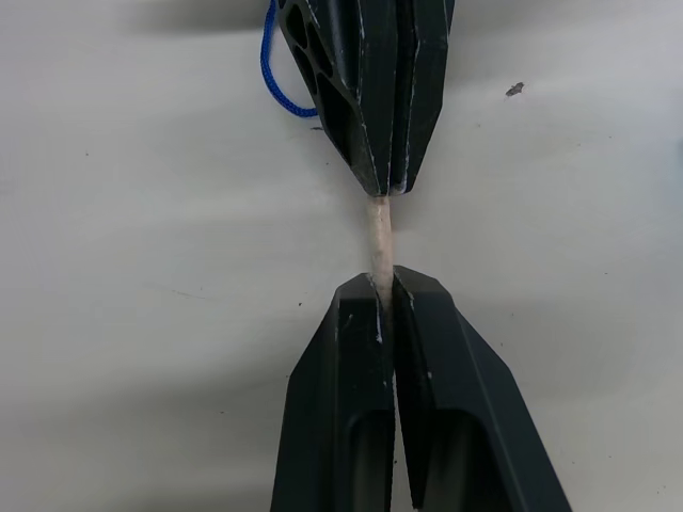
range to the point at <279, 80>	0.12m.
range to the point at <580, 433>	0.09m.
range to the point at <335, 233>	0.11m.
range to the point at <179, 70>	0.12m.
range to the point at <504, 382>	0.06m.
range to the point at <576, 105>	0.12m.
